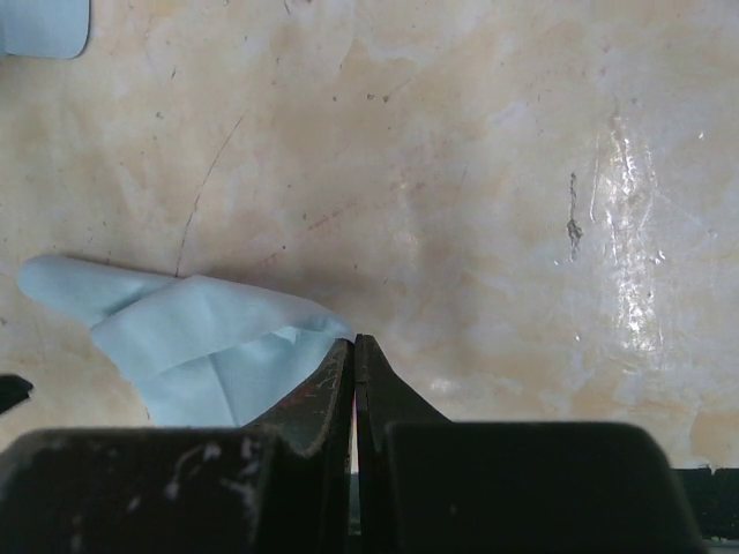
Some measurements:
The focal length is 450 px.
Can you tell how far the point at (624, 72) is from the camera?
Somewhere near 13.1 centimetres.
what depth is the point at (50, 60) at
Around 18.5 centimetres.
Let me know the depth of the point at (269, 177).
Somewhere near 16.9 centimetres.
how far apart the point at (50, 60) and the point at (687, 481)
28.9 centimetres or so.
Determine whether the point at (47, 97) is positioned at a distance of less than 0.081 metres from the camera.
No.
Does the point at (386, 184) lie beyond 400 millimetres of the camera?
No.
